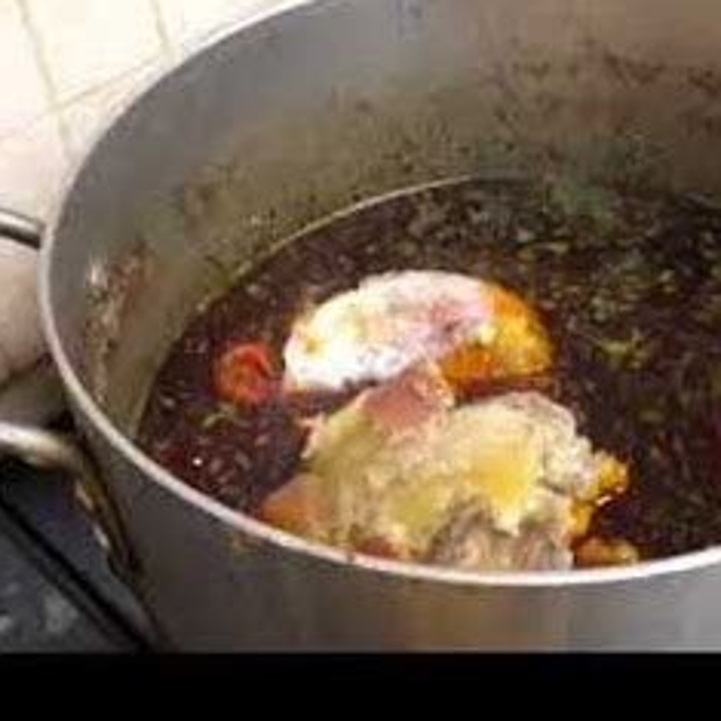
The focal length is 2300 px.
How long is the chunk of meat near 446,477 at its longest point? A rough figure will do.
12 cm

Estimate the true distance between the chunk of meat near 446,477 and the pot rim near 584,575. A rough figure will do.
15 cm

